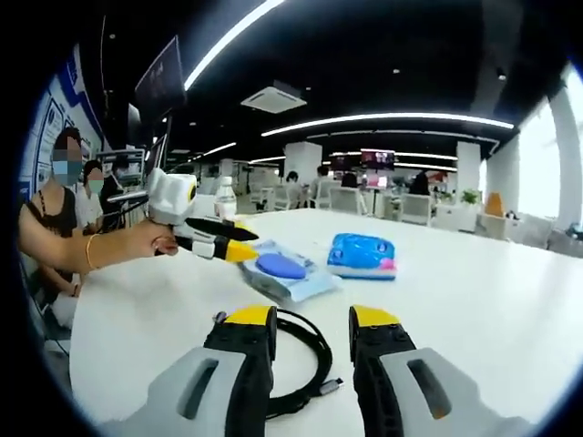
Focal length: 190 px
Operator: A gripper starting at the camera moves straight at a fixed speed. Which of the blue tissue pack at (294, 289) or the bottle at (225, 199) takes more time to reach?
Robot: the bottle
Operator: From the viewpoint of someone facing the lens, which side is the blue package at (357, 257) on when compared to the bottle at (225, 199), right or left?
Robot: left
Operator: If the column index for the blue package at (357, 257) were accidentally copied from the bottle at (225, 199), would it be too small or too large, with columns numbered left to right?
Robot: too small
